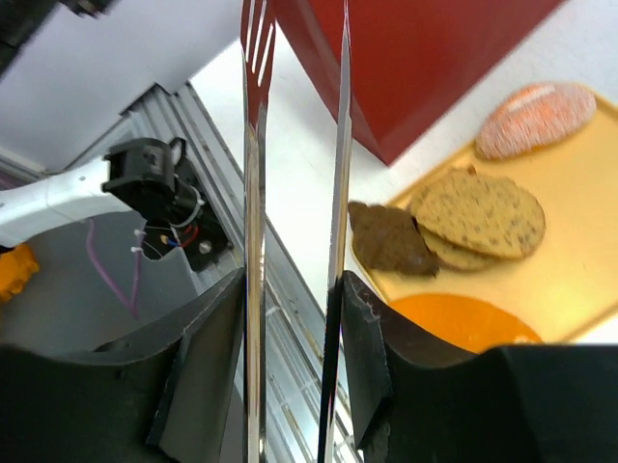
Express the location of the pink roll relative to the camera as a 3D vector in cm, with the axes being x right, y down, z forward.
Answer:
(22.4, -11.6, 36.9)
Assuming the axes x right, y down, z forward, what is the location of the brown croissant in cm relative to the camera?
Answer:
(7.7, 0.3, 38.4)
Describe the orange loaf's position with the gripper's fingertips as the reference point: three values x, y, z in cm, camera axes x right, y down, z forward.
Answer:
(14.2, 5.9, 17.8)
